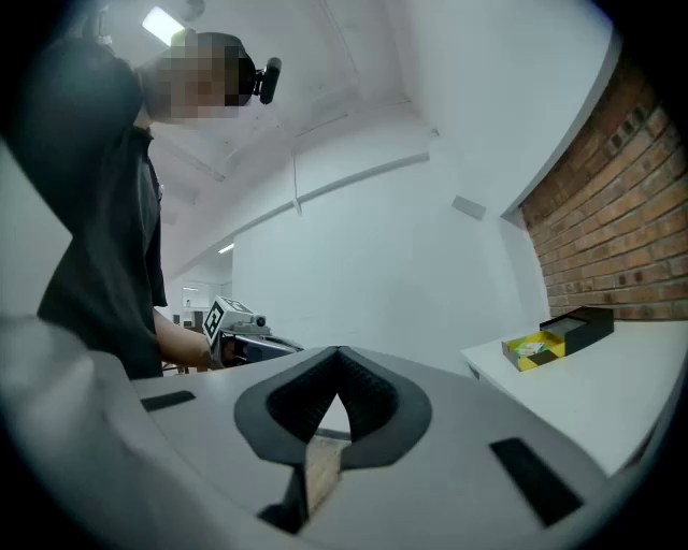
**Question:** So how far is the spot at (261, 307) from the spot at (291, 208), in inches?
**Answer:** 41 in

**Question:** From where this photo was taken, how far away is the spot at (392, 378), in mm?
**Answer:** 66 mm

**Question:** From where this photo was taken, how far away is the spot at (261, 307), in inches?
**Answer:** 58 in

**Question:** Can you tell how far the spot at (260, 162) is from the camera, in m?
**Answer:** 1.90 m

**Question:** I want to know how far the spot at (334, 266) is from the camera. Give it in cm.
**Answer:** 126 cm

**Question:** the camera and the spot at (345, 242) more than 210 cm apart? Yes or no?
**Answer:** no

